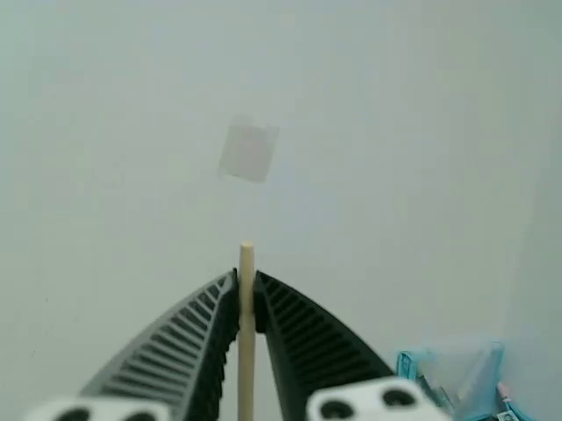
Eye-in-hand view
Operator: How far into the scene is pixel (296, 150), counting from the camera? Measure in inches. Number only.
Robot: 15.9
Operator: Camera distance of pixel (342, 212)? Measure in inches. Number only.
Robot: 17.1
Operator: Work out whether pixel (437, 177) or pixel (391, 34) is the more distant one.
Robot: pixel (437, 177)
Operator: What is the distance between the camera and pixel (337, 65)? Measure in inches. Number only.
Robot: 15.4
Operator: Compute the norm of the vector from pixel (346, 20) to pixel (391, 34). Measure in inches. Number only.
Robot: 1.9
